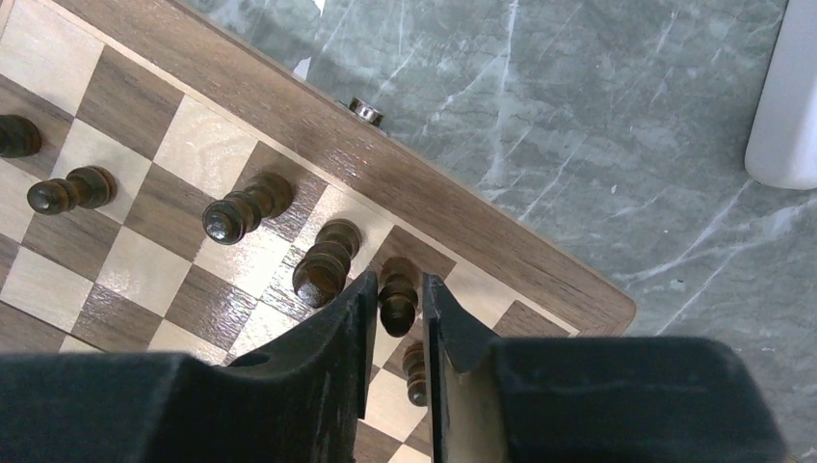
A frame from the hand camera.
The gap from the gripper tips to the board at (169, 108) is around 10.7 cm.
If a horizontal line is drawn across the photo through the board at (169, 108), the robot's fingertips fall below it.
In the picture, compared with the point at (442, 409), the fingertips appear higher.
